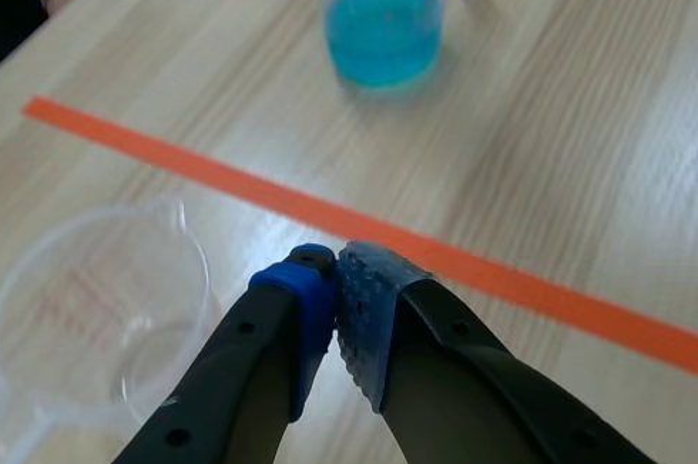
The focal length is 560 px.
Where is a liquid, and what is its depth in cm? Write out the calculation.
Location: (383, 27)
Opposite edges: (326, 35), (440, 35)
Span in the image = 440 - 326 = 114 px
Real span ≈ 7.4 cm
Distance from the camera = focal length · real span / span in the image = 560 · 7.4 / 114 = 36.4 cm
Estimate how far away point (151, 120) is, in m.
0.405
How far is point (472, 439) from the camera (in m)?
0.080
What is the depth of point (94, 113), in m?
0.420
